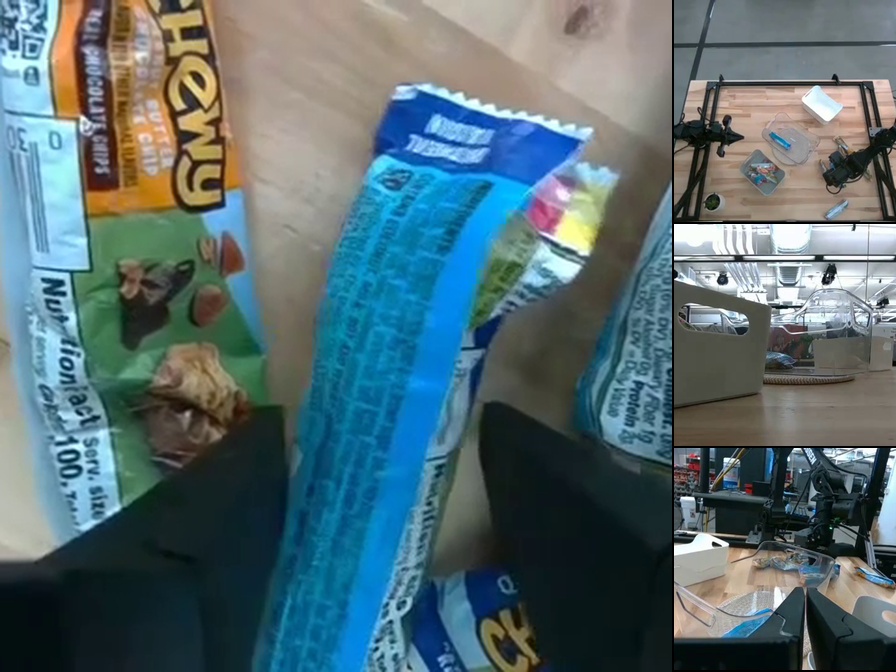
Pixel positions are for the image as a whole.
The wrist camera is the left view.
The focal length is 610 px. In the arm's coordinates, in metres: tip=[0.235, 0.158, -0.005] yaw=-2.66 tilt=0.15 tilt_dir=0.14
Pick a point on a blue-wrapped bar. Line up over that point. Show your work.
Blue-wrapped bar: at (387, 355)
Going straight down, the gripper lands at: (397, 437)
Offset right in the image ≈ -0.001 m
Offset up in the image ≈ 0.023 m
Image right, in the arm's axes = (cos(yaw), sin(yaw)) = (cos(-2.66), sin(-2.66)) = (-0.886, -0.463)
Image up, in the arm's axes = (-sin(yaw), cos(yaw)) = (0.463, -0.886)
Move = offset right × image right + offset up × image up = -0.001 × (-0.886, -0.463) + 0.023 × (0.463, -0.886) = (0.012, -0.020) m
Goal = tip + move = (0.235, 0.158) + (0.012, -0.020) = (0.247, 0.138) m
Distance to move = √(0.012² + (-0.020)²) = 0.023 m
Lined up already (within 0.02 m)? 0.023 ≥ 0.02, so no
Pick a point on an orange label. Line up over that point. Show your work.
Orange label: at (127, 122)
Going straight down, the gripper lands at: (397, 437)
Offset right in the image ≈ -0.043 m
Offset up in the image ≈ 0.053 m
Image right, in the arm's axes = (cos(yaw), sin(yaw)) = (cos(-2.66), sin(-2.66)) = (-0.886, -0.463)
Image up, in the arm's axes = (-sin(yaw), cos(yaw)) = (0.463, -0.886)
Move = offset right × image right + offset up × image up = -0.043 × (-0.886, -0.463) + 0.053 × (0.463, -0.886) = (0.063, -0.027) m
Goal = tip + move = (0.235, 0.158) + (0.063, -0.027) = (0.298, 0.131) m
Distance to move = √(0.063² + (-0.027)²) = 0.069 m
Lined up already (within 0.02 m)? 0.069 ≥ 0.02, so no
